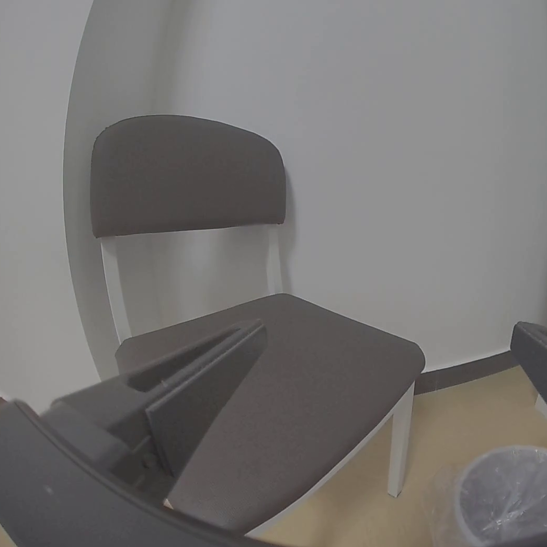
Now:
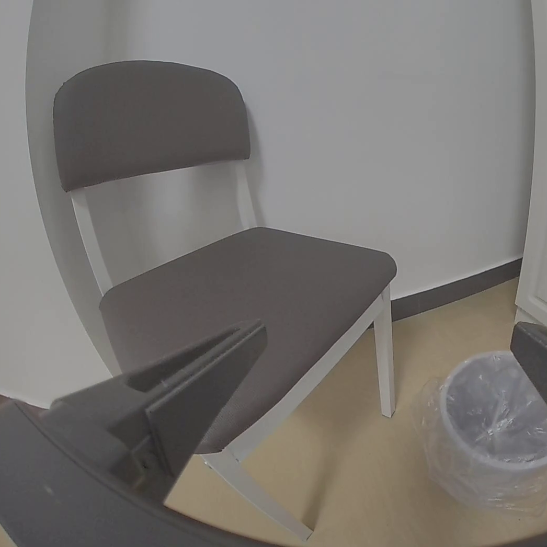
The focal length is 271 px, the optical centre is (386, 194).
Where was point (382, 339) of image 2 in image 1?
[400, 426]
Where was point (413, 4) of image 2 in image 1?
[456, 81]
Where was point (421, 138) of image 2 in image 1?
[455, 216]
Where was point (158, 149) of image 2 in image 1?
[193, 209]
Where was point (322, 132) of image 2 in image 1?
[358, 204]
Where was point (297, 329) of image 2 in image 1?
[322, 425]
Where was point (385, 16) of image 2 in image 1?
[428, 93]
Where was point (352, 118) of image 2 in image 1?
[388, 193]
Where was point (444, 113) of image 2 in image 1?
[480, 191]
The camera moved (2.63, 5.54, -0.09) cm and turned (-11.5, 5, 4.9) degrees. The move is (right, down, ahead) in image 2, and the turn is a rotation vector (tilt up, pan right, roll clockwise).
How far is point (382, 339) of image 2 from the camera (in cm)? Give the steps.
In image 1: (400, 426)
Lens distortion: too large to triangulate
Depth by eye ≈ 47.2 cm
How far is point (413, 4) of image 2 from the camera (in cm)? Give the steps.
In image 1: (456, 81)
Lens distortion: too large to triangulate
Depth by eye ≈ 66.4 cm
